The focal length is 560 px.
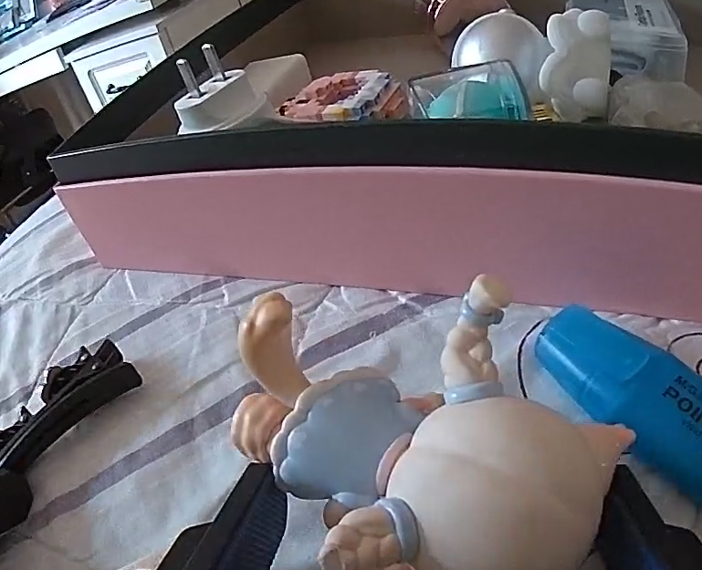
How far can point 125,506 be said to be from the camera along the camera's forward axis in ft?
0.467

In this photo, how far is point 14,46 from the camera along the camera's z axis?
1.289 meters

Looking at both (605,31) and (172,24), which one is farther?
(172,24)

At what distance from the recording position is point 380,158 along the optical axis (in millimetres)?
147

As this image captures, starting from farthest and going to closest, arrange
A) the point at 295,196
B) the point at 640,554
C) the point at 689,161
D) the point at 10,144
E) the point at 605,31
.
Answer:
the point at 10,144
the point at 605,31
the point at 295,196
the point at 689,161
the point at 640,554

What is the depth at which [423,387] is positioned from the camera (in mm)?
148

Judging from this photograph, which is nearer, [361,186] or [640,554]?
[640,554]

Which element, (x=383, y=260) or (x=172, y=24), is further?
(x=172, y=24)

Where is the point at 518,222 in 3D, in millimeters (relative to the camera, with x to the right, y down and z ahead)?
(43, -17, 142)

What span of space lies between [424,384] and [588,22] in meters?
0.154

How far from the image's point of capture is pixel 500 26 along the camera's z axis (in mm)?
213

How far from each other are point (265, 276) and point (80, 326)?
8.3 cm

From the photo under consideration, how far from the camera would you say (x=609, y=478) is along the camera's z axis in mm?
85

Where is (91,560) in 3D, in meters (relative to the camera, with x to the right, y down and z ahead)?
(-0.075, 0.074, 0.132)

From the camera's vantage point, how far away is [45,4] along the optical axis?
1611 mm

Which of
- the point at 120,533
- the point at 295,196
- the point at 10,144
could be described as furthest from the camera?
the point at 10,144

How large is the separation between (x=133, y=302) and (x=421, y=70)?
0.194 metres

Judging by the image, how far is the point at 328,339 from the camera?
170 millimetres

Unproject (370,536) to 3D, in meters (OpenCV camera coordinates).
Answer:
(0.002, 0.040, 0.083)

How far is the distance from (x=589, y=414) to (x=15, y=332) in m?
0.230

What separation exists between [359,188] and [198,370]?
7.6 centimetres

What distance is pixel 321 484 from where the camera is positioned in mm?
105
